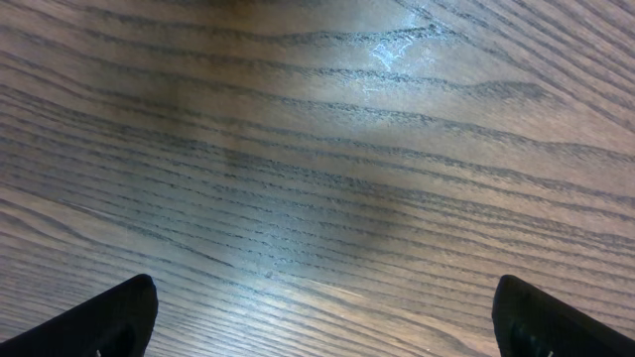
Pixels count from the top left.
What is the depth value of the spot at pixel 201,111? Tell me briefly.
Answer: The distance from the camera to the spot at pixel 201,111 is 12.0 cm.
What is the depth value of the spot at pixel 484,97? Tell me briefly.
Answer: The distance from the camera to the spot at pixel 484,97 is 12.6 cm.
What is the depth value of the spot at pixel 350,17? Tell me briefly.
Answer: The distance from the camera to the spot at pixel 350,17 is 11.2 cm.
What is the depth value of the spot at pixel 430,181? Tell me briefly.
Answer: The distance from the camera to the spot at pixel 430,181 is 13.8 cm.
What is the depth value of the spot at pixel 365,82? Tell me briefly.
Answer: The distance from the camera to the spot at pixel 365,82 is 12.1 cm.
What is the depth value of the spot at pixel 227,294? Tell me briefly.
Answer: The distance from the camera to the spot at pixel 227,294 is 15.3 cm.
